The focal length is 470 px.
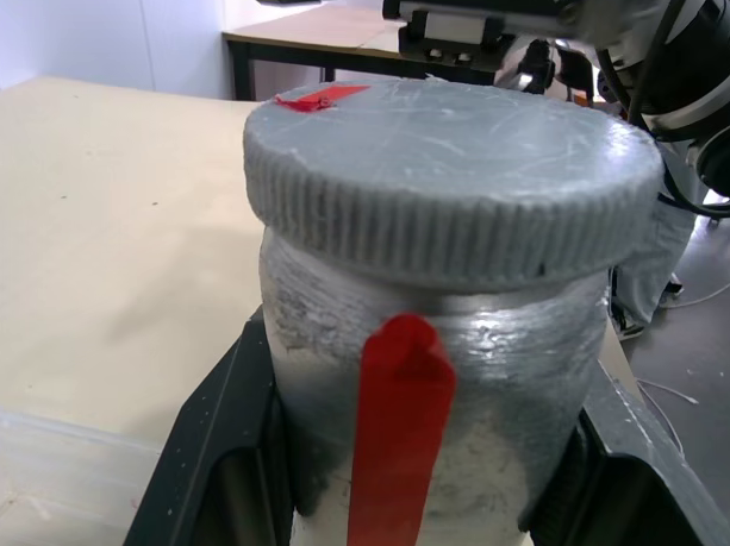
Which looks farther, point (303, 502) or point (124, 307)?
point (124, 307)

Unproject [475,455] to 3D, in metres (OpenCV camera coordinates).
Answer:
(0.014, 0.022, 0.057)

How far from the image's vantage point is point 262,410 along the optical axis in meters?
0.061

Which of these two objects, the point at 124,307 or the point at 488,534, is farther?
the point at 124,307

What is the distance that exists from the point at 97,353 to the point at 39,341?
0.136 feet

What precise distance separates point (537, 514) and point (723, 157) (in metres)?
0.292

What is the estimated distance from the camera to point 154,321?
30.8 centimetres

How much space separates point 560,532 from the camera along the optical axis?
0.064 m

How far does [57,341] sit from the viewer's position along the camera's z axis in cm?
29.0

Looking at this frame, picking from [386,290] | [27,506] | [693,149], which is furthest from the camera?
[693,149]

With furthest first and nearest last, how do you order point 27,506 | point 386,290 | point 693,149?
point 693,149 → point 27,506 → point 386,290

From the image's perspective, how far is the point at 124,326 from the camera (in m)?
0.304

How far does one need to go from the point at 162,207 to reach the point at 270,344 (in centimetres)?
42.6

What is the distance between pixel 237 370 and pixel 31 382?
0.865ft

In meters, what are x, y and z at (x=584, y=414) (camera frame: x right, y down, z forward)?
(0.030, 0.019, 0.063)

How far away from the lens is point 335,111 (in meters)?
0.065

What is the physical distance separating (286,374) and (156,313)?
28.5cm

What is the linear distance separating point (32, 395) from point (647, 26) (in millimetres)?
369

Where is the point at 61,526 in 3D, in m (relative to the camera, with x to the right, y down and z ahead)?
(-0.130, 0.109, 0.197)

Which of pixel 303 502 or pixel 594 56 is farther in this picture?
pixel 594 56

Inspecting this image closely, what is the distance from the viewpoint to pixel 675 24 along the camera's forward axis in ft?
0.749

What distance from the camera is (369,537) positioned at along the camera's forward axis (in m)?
0.062

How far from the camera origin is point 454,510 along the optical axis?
0.198 ft
